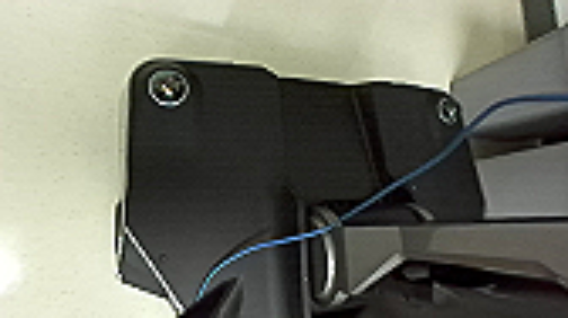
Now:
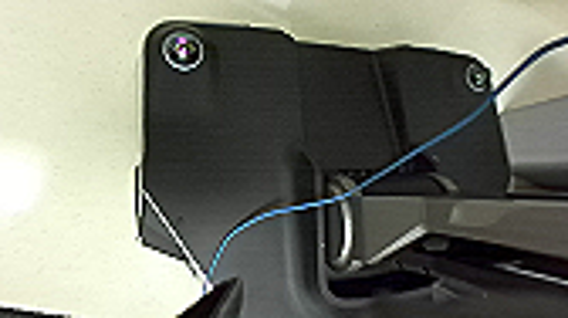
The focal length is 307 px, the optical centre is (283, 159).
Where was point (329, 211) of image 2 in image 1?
[312, 245]
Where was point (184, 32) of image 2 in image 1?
[170, 69]
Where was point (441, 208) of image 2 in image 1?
[416, 243]
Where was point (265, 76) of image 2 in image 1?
[248, 112]
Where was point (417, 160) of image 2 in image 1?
[396, 192]
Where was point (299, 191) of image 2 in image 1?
[281, 224]
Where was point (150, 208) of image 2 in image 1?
[130, 243]
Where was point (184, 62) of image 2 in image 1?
[169, 99]
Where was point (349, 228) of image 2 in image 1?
[333, 260]
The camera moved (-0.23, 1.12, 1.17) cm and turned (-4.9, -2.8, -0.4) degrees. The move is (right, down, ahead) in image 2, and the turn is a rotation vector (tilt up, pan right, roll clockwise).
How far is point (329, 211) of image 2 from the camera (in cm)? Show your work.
In image 1: (312, 245)
Lens distortion: small
Without the rotation = (312, 245) rotated by (4.9, 2.8, 0.4) degrees = (326, 218)
Parallax in y = 218 − 211 = 7 px, too small to triangulate
Estimated depth ≈ 38.4 cm
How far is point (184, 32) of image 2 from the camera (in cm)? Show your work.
In image 1: (170, 69)
Lens distortion: small
Without the rotation = (170, 69) rotated by (4.9, 2.8, 0.4) degrees = (184, 41)
Parallax in y = 41 − 32 = 9 px, too small to triangulate
Estimated depth ≈ 43.1 cm
